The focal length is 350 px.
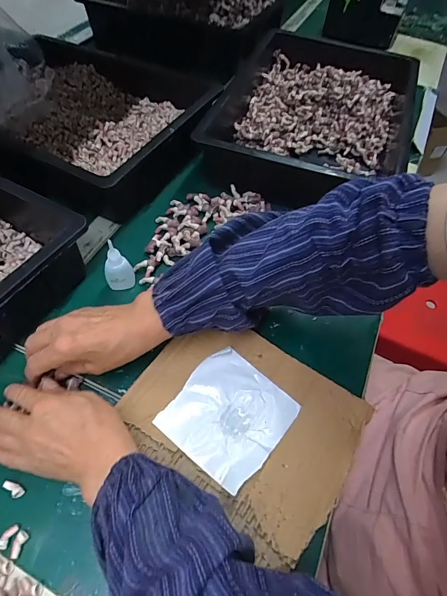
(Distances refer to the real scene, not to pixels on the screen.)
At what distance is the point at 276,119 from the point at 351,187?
400mm

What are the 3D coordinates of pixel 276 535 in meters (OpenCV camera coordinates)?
(0.048, 0.215, 0.319)

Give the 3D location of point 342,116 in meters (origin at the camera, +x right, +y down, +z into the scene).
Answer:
(0.222, -0.338, 0.657)

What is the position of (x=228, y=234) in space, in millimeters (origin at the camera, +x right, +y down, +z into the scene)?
(5, -64, 360)

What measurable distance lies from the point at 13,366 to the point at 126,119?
0.492 meters

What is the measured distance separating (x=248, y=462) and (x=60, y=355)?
0.210m

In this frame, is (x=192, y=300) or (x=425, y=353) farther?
(x=425, y=353)

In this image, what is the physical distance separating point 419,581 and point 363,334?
0.805 ft

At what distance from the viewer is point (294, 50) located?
0.732 m

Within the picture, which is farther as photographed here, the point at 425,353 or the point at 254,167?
the point at 425,353

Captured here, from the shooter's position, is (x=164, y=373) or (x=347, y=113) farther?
(x=347, y=113)

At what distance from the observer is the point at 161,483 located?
0.931 feet

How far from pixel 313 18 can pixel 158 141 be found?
2.731 ft

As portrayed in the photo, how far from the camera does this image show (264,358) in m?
0.421

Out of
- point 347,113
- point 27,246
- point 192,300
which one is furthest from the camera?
point 347,113

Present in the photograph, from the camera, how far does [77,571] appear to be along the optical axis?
12.12 inches

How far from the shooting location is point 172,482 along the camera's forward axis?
28.9 cm

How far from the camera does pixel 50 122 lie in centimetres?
58.2

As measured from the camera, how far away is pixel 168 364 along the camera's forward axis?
1.331ft

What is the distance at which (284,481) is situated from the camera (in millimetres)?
345

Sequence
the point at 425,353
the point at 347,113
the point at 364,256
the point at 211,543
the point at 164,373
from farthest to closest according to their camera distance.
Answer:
the point at 425,353, the point at 347,113, the point at 164,373, the point at 364,256, the point at 211,543

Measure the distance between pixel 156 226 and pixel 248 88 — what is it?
1.269ft

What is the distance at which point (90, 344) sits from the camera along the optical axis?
0.345m
